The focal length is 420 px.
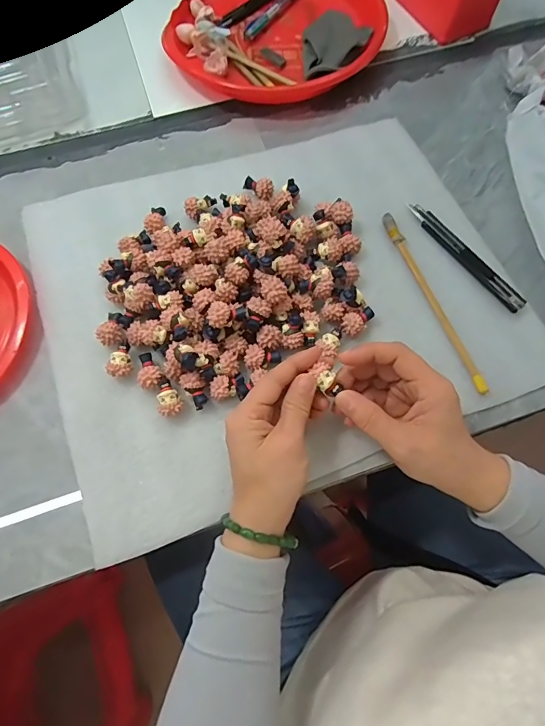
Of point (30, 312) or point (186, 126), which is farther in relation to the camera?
point (186, 126)

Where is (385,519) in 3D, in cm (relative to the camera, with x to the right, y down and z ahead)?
(13.8, 18.9, 52.9)

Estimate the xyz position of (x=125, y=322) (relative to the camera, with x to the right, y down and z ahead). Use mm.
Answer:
(-126, -35, 353)

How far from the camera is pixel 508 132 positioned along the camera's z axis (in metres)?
0.423

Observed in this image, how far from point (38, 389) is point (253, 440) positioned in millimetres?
201

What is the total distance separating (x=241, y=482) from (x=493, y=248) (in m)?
0.319

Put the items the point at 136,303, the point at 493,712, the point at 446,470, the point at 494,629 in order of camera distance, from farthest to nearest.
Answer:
the point at 136,303 → the point at 446,470 → the point at 494,629 → the point at 493,712

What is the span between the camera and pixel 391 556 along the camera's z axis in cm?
49.6

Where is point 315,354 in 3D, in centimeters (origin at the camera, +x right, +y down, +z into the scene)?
(3.0, -0.7, 30.1)

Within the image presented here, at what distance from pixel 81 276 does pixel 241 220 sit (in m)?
0.156

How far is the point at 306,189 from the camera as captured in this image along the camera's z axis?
1.365ft

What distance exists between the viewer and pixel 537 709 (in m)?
0.203

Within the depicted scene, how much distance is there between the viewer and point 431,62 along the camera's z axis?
0.496 metres

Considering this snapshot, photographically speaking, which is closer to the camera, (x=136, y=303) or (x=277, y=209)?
(x=136, y=303)

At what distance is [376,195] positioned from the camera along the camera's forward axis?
0.415 m

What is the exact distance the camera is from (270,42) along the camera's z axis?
48.1 centimetres

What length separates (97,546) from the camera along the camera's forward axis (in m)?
0.310

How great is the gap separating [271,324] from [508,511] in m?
0.216

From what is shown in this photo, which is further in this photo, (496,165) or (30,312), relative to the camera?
(496,165)

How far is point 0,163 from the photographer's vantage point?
0.429 meters

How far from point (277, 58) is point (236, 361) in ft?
1.256

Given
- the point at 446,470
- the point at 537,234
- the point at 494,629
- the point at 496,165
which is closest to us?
the point at 494,629

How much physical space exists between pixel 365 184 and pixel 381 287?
122mm
